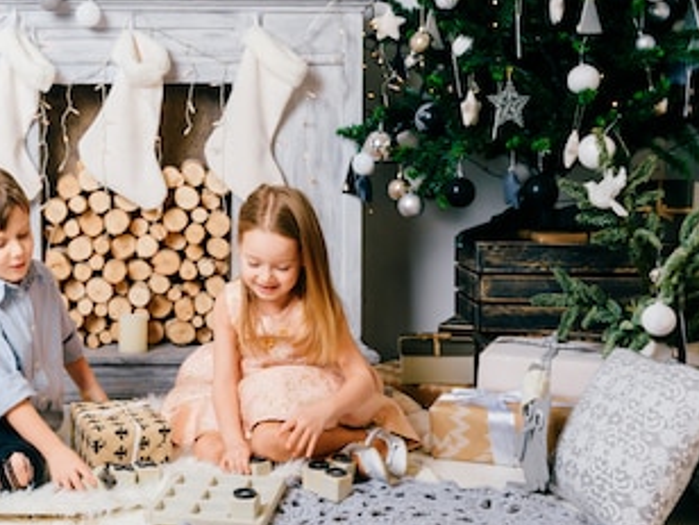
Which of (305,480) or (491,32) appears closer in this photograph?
(305,480)

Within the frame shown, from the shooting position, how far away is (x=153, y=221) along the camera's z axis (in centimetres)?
330

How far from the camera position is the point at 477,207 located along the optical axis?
3.81 meters

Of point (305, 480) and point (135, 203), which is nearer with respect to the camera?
point (305, 480)

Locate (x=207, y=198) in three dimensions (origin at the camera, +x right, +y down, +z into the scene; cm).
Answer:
(-42, -19, 334)

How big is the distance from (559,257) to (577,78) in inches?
19.2

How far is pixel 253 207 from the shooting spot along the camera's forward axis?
2517 mm

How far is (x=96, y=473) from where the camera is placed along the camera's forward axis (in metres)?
2.40

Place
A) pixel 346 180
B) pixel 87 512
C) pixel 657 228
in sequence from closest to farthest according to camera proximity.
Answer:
pixel 87 512 < pixel 657 228 < pixel 346 180

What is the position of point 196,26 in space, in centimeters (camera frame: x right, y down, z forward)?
(-45, -69, 322)

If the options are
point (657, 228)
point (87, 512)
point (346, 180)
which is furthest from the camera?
point (346, 180)

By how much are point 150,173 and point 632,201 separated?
1.33m

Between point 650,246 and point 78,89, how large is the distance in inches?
67.4

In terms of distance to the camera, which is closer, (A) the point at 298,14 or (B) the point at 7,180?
(B) the point at 7,180

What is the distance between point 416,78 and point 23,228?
5.53ft

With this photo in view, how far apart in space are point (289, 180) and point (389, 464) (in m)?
1.10

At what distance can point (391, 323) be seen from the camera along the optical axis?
3819 millimetres

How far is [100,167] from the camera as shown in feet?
10.5

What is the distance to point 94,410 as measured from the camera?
256cm

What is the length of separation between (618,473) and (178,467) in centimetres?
94

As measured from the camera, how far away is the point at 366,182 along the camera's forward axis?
3.22 meters

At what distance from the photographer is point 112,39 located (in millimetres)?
3187

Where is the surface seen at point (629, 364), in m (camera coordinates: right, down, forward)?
(0.58, 0.21, 2.42)
